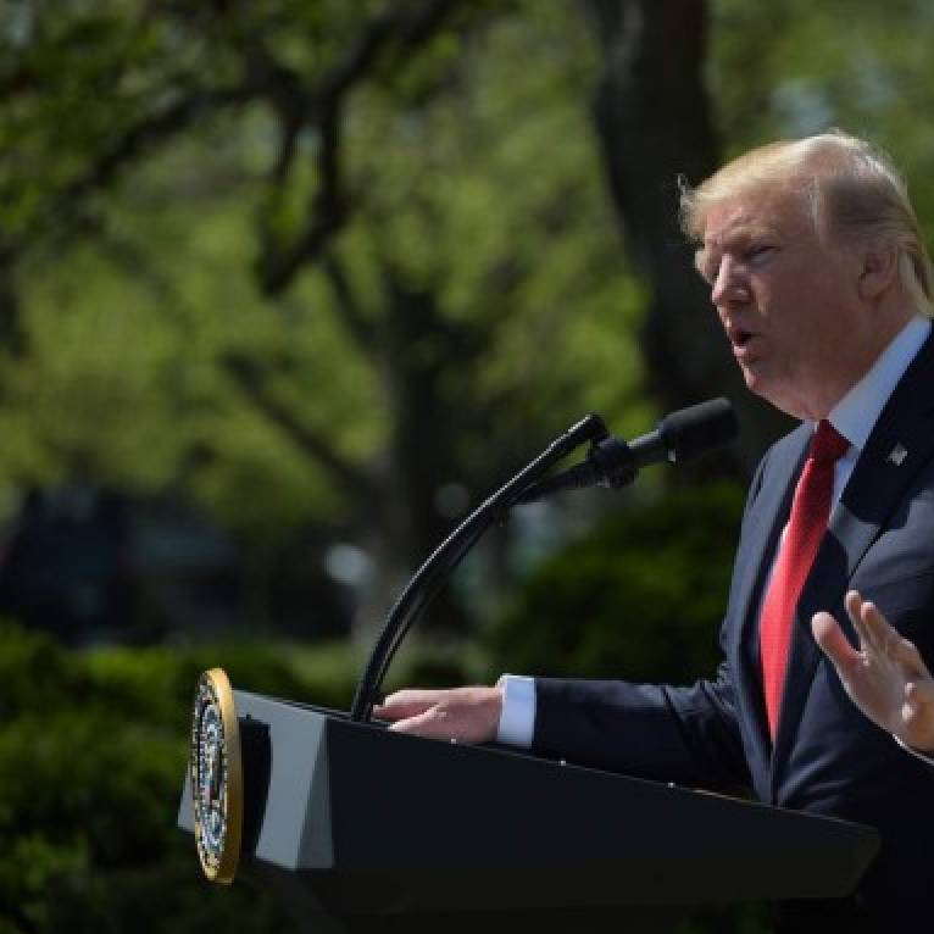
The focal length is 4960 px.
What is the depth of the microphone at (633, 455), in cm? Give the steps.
Edge pixels: (515, 502), (737, 415)
Physical span across the view: about 33.0 cm
Span in pixels = sqrt((737 - 515)^2 + (502 - 415)^2) = 238 px
Depth = focal length * physical span / span in pixels = 4960 * 33.0 / 238 = 687.7 cm
